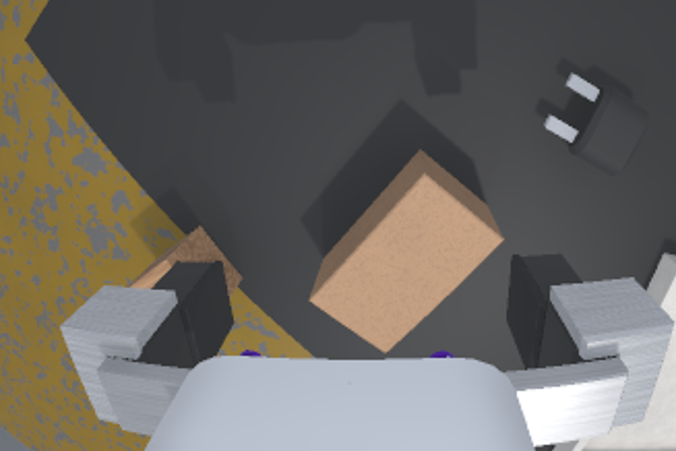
Does the end effector have to travel left to line up with the box near x=406, y=253? Reply YES or NO.
Answer:
NO
Compute the distance between the fingertips and point x=439, y=276. Roughly is fine.
Answer:
around 7 cm
How far must the end effector move forward until its tips are level with the box near x=406, y=253? Roughly is fine.
Answer:
around 5 cm
